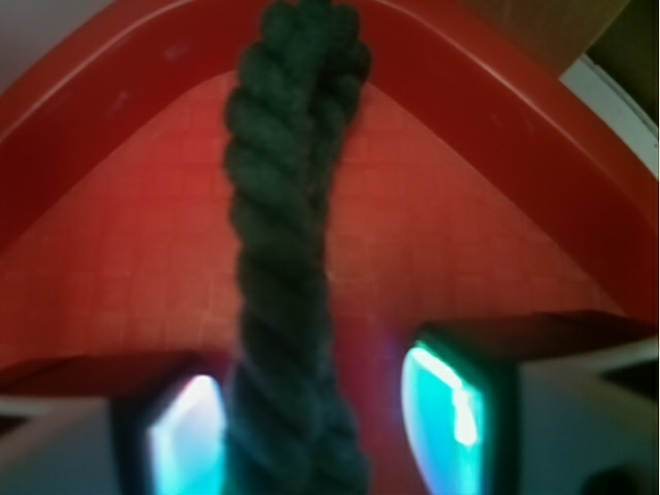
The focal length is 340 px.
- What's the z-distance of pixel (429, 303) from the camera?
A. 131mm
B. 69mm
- B
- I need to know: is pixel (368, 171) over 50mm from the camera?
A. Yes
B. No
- A
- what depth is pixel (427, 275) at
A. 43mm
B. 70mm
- B
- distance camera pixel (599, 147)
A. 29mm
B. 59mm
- B
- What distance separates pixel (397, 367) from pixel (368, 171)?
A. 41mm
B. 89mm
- A
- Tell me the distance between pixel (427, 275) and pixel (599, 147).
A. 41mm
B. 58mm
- A
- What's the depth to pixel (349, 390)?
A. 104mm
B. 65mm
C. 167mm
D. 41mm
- B
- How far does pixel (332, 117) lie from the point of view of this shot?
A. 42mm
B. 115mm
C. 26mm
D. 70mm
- D
